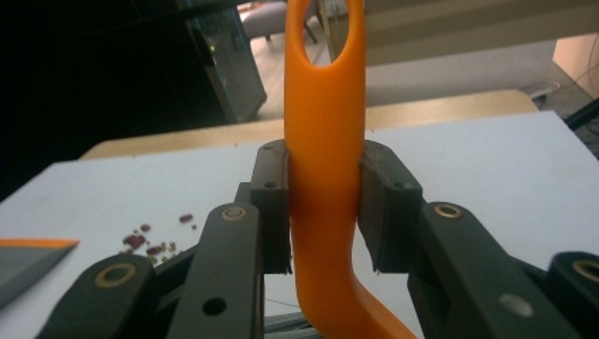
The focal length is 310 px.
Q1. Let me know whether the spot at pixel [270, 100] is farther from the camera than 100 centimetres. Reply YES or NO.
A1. YES

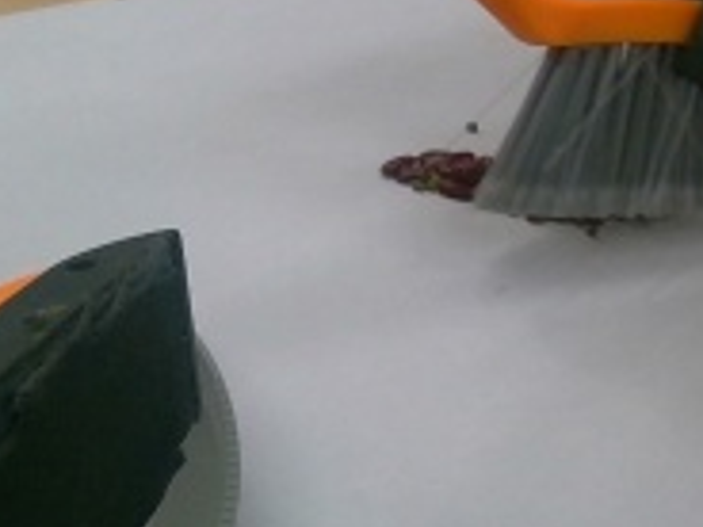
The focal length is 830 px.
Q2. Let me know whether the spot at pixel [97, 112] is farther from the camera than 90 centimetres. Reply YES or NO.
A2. NO

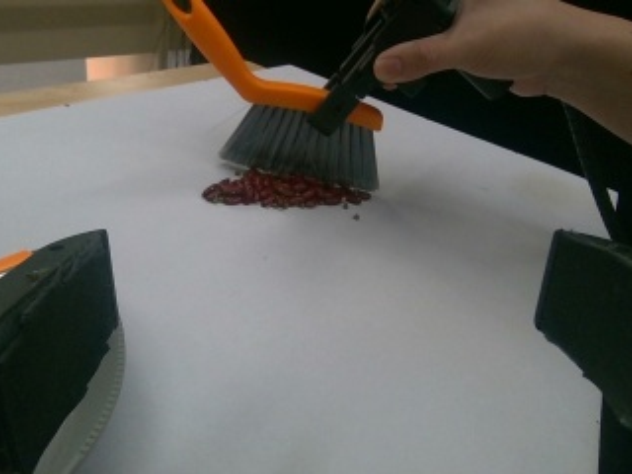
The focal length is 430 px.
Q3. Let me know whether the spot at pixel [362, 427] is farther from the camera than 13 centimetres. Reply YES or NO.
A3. YES

